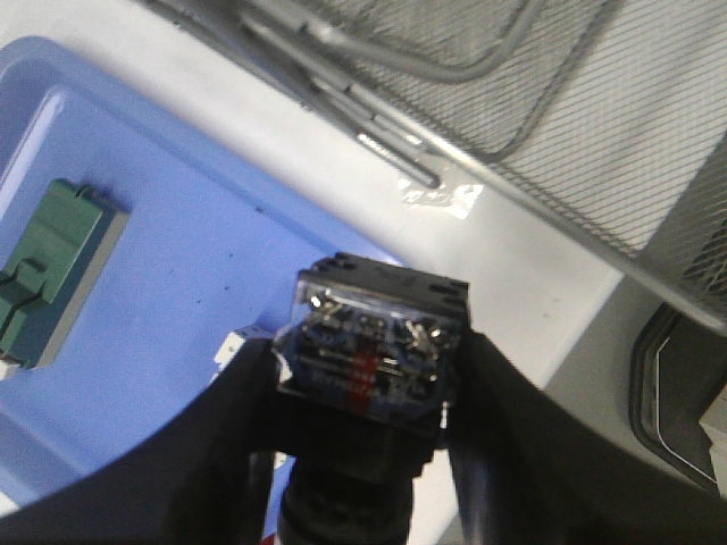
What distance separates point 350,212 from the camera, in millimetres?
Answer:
352 mm
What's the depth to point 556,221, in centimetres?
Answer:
20.7 cm
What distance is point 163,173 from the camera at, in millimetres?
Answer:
369 mm
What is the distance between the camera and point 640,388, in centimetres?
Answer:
102.4 cm
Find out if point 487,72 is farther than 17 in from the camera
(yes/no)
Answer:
no
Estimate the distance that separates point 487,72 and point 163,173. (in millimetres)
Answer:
255 mm
